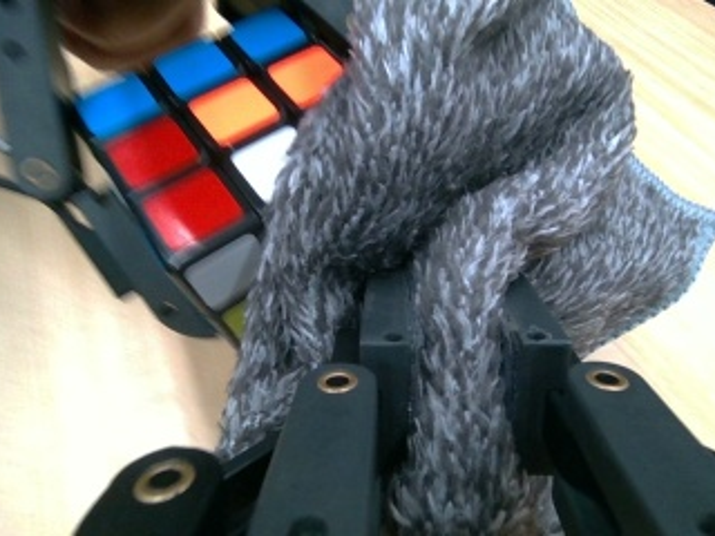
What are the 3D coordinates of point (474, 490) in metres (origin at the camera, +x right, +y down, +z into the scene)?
(0.017, 0.033, 0.070)

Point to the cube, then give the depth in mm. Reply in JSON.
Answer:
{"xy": [197, 146], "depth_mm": 119}

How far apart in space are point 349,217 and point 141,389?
13.9 centimetres

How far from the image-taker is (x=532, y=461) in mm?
73

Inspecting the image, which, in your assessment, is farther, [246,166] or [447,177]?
[246,166]

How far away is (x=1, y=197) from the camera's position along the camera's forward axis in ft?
0.784

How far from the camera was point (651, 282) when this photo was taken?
0.307 feet

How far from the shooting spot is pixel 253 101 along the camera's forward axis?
12.4 centimetres

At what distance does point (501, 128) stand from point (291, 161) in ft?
0.117

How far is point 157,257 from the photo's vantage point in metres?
0.110

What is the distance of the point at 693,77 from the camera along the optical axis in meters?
0.339

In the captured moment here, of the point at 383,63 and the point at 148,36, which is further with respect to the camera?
the point at 148,36

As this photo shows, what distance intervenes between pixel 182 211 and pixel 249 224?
0.015m

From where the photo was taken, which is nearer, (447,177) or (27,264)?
(447,177)

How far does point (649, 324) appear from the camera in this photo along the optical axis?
209mm

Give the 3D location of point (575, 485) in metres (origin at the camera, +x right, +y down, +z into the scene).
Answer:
(0.029, 0.029, 0.061)

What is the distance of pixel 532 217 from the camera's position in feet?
0.270
